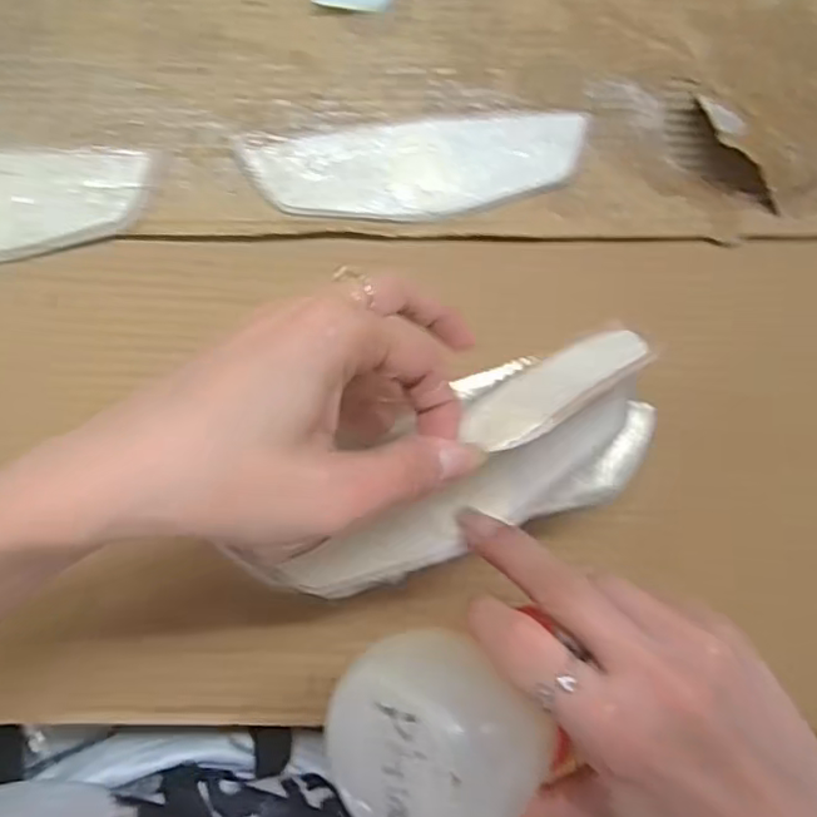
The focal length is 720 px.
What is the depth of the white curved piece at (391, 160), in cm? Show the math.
Opposite edges: (245, 171), (585, 141)
Actual size ~ 17.1 cm
Size in pixels = sqrt((585 - 245)**2 + (171 - 141)**2) = 341 px
Distance = focal length * actual size / size in pixels = 720 * 17.1 / 341 = 36.1 cm
